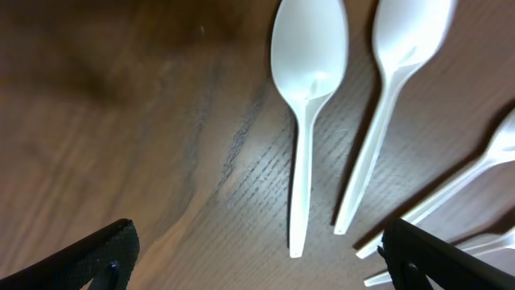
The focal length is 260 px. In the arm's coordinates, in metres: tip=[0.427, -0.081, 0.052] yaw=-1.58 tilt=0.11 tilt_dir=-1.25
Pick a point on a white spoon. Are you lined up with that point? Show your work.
White spoon: at (310, 35)
Where the gripper would land: (244, 164)
Gap right in the image ≈ 0.031 m
Gap up in the image ≈ 0.068 m
Image right, in the arm's axes = (cos(yaw), sin(yaw)) = (cos(-1.58), sin(-1.58)) = (-0.009, -1.000)
Image up, in the arm's axes = (-sin(yaw), cos(yaw)) = (1.000, -0.009)
Move = gap right × image right + gap up × image up = 0.031 × (-0.009, -1.000) + 0.068 × (1.000, -0.009) = (0.068, -0.032) m
Goal = tip + move = (0.427, -0.081) + (0.068, -0.032) = (0.495, -0.113) m
Distance to move = √(0.068² + (-0.032)²) = 0.075 m
Lined up (within 0.02 m)? 0.075 ≥ 0.02, so no
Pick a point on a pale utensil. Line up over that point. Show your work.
Pale utensil: at (500, 153)
Where the gripper would land: (244, 164)
Gap right in the image ≈ 0.158 m
Gap up in the image ≈ 0.001 m
Image right, in the arm's axes = (cos(yaw), sin(yaw)) = (cos(-1.58), sin(-1.58)) = (-0.009, -1.000)
Image up, in the arm's axes = (-sin(yaw), cos(yaw)) = (1.000, -0.009)
Move = gap right × image right + gap up × image up = 0.158 × (-0.009, -1.000) + 0.001 × (1.000, -0.009) = (0.000, -0.158) m
Goal = tip + move = (0.427, -0.081) + (0.000, -0.158) = (0.427, -0.239) m
Distance to move = √(0.000² + (-0.158)²) = 0.158 m
Lined up before the move (within 0.02 m)? 0.158 ≥ 0.02, so no
